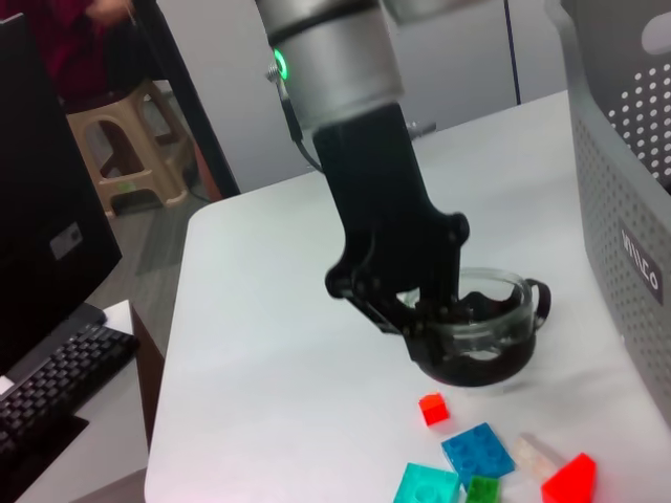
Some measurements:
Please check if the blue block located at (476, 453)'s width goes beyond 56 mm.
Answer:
No.
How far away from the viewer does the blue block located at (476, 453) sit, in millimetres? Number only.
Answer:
370
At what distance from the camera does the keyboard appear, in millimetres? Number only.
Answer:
855
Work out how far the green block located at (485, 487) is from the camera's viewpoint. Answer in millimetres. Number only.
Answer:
348
